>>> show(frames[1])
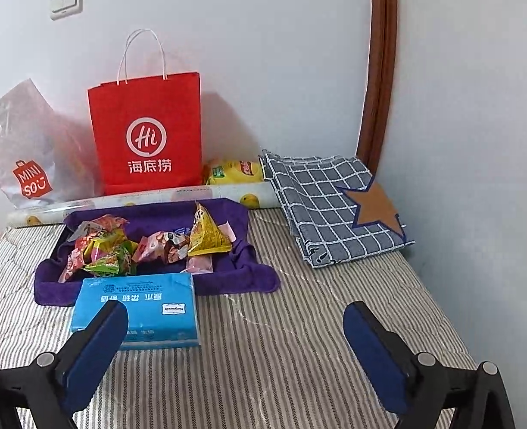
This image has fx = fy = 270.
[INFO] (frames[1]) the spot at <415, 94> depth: 526 millimeters.
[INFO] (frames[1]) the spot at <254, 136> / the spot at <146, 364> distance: 572 millimeters.
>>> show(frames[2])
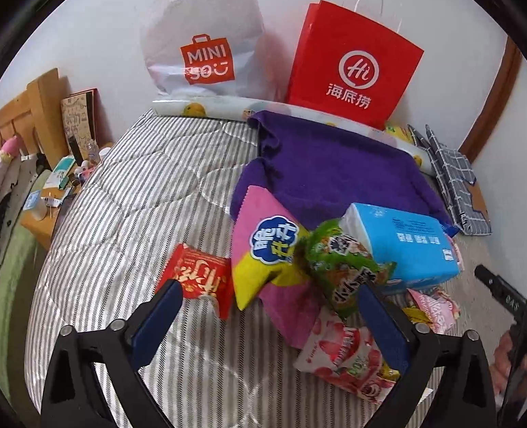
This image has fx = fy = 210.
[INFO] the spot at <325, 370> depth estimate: 118 millimeters.
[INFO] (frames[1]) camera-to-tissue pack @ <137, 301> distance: 273 millimeters.
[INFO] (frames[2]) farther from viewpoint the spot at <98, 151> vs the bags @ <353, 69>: The spot at <98, 151>.
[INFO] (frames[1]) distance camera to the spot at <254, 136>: 669 millimeters.
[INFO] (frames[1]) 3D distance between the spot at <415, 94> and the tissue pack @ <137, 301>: 705 millimeters.
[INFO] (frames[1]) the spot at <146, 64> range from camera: 501 millimeters.
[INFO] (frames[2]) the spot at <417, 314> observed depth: 130 millimeters.
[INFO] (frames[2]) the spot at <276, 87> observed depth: 392 millimeters.
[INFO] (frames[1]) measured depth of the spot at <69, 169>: 449 millimeters.
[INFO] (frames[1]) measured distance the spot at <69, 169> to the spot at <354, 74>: 745 millimeters.
